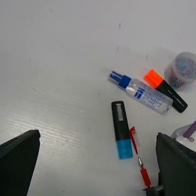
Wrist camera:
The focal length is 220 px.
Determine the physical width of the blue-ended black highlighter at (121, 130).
2.6 cm.
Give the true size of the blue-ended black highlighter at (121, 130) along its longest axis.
10.3 cm.
